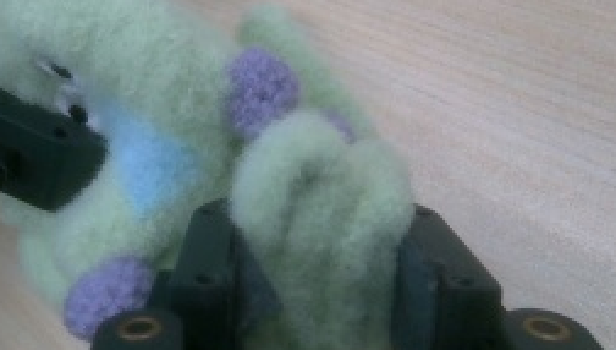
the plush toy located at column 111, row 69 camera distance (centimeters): 10.8
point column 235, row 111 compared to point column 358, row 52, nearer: point column 235, row 111
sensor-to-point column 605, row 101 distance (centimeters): 11.2
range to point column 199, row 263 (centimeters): 7.2
